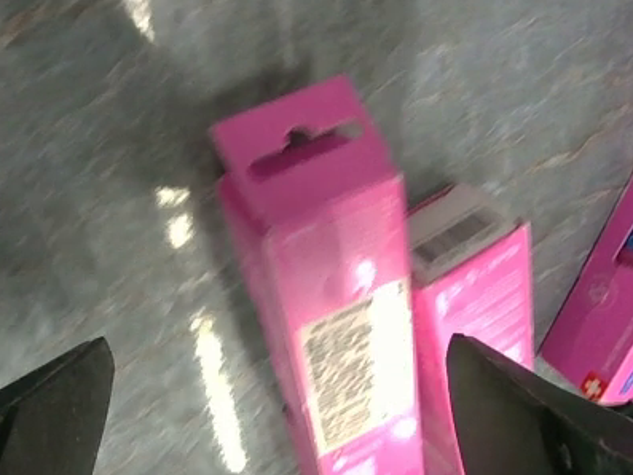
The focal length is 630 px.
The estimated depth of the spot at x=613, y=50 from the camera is 8.6 inches.
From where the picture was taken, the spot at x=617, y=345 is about 10.2 inches away.
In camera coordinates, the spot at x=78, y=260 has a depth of 5.9 inches.
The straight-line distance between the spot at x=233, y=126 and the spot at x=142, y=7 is 1.2 inches.
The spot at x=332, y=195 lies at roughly 5.7 inches from the camera.
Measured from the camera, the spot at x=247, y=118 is 5.8 inches away.
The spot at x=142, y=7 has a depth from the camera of 5.2 inches.
